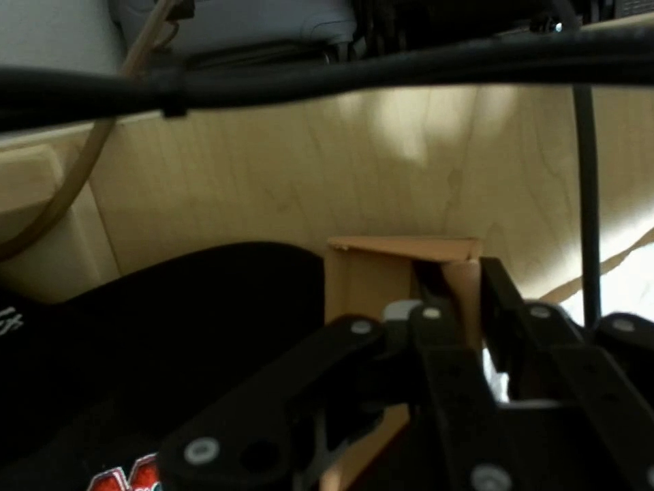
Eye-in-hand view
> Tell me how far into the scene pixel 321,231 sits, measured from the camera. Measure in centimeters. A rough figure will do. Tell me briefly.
The camera is separated from pixel 321,231 by 22 centimeters.
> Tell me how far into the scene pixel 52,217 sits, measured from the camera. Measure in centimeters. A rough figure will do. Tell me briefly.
The camera is separated from pixel 52,217 by 21 centimeters.
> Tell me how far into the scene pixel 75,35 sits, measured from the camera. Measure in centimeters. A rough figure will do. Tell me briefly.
The camera is separated from pixel 75,35 by 72 centimeters.
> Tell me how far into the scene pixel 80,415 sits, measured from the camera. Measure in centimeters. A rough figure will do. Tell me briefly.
The camera is separated from pixel 80,415 by 19 centimeters.
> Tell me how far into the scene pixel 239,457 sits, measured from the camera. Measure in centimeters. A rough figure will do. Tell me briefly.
The camera is separated from pixel 239,457 by 8 centimeters.
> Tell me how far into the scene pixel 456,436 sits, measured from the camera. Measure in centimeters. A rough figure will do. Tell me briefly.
The camera is separated from pixel 456,436 by 8 centimeters.
